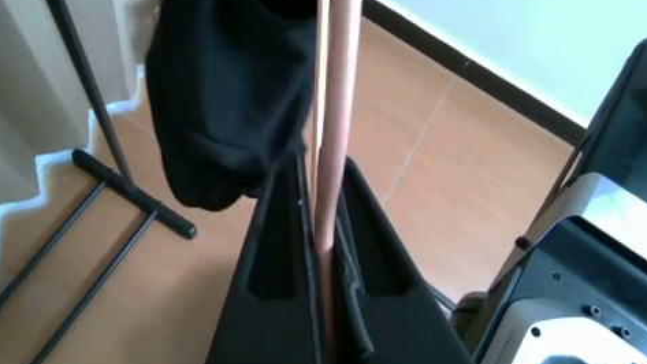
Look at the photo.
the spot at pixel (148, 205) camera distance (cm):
114.3
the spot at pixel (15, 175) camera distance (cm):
95.3
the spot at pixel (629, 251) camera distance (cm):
38.5
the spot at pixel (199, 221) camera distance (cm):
118.3
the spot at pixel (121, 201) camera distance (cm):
115.1
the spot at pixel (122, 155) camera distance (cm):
88.8
